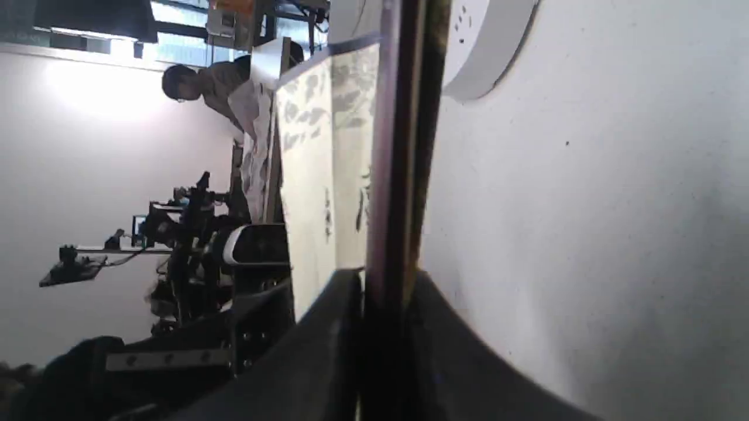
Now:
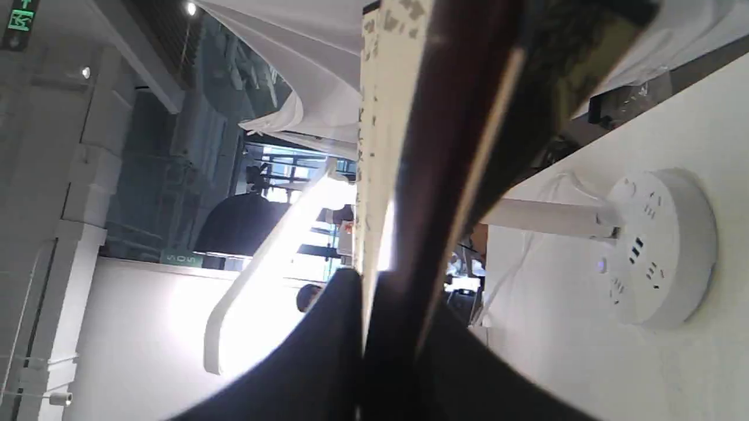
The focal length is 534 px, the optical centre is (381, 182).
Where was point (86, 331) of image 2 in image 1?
out of view
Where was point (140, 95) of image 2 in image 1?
out of view
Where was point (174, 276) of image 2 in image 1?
[17, 57]
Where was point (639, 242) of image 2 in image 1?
out of view
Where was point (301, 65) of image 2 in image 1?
out of view
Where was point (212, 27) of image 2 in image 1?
out of view
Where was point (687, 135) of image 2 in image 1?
out of view
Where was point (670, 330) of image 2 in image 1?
[479, 98]
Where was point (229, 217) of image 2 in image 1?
out of view
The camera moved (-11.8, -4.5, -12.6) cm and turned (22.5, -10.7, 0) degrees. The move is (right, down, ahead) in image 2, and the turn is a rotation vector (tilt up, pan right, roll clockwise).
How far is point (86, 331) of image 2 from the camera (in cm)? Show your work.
In image 1: out of view, so can't triangulate
Depth ≈ 396.4 cm
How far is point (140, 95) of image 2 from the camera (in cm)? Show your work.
In image 1: out of view, so can't triangulate
Depth ≈ 487.9 cm
